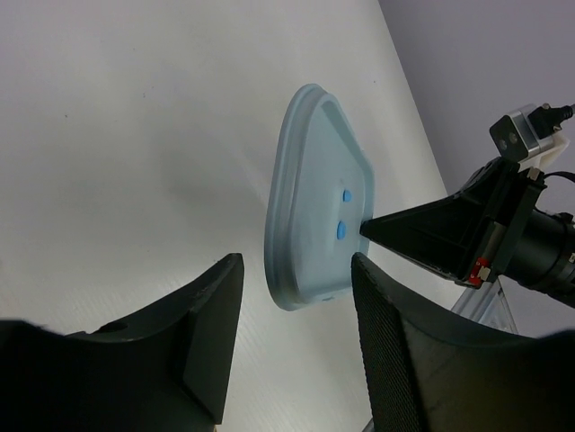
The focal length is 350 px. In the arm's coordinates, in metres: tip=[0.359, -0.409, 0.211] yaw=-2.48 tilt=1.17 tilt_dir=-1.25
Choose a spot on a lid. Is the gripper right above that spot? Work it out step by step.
Lid: pixel (320, 204)
Where the gripper would land: (294, 261)
Offset right in the image ≈ 0.024 m
Offset up in the image ≈ 0.029 m
Image right, in the arm's axes = (cos(yaw), sin(yaw)) = (cos(-2.48), sin(-2.48)) = (-0.789, -0.614)
Image up, in the arm's axes = (-sin(yaw), cos(yaw)) = (0.614, -0.789)
Move = offset right × image right + offset up × image up = 0.024 × (-0.789, -0.614) + 0.029 × (0.614, -0.789) = (-0.001, -0.038) m
Target = tip + move = (0.359, -0.409) + (-0.001, -0.038) = (0.358, -0.447) m
Length of the move = √((-0.001)² + (-0.038)²) = 0.038 m
Lined up (within 0.02 m)? 0.038 ≥ 0.02, so no
